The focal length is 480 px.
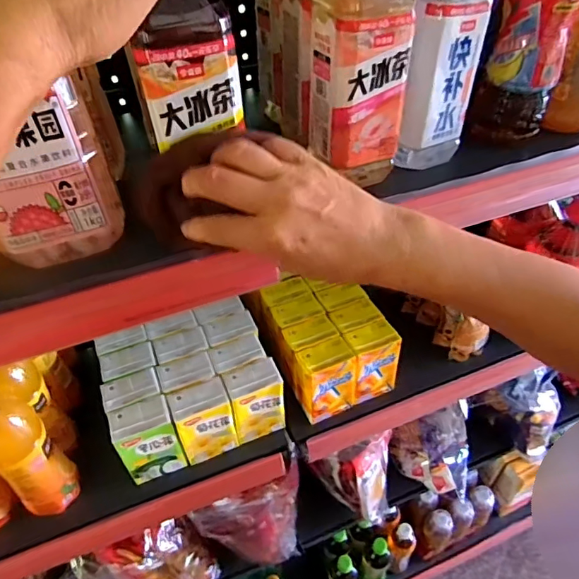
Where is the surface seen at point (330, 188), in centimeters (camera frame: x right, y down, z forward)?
(2.6, -6.5, 31.0)

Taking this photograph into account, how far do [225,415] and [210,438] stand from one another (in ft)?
0.148

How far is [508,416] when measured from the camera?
1.002 m

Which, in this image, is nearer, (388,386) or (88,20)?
(88,20)

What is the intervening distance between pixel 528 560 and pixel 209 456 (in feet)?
4.309

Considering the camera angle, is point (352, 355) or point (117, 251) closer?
point (117, 251)

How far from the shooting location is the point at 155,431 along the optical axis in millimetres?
535

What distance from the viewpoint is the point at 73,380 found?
0.663 metres

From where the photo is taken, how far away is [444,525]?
1.210 m

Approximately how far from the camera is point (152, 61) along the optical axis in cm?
29.1

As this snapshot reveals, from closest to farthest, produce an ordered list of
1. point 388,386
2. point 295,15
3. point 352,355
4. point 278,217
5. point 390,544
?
point 278,217 → point 295,15 → point 352,355 → point 388,386 → point 390,544

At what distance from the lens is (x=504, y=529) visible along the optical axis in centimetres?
136.2

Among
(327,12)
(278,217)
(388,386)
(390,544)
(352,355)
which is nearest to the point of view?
(278,217)

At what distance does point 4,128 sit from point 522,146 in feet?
1.558

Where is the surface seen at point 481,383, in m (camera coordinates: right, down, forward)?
(0.378, 0.184, 0.946)

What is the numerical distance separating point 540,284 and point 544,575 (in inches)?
58.33

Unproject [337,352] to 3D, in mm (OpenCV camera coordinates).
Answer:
(61, 79, 606)

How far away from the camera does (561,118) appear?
47.6cm

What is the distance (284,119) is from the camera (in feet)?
1.544

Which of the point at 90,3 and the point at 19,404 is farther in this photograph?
the point at 19,404

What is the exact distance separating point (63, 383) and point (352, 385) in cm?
38.5

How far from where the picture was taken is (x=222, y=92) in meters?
0.316

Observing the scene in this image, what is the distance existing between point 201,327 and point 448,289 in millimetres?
391
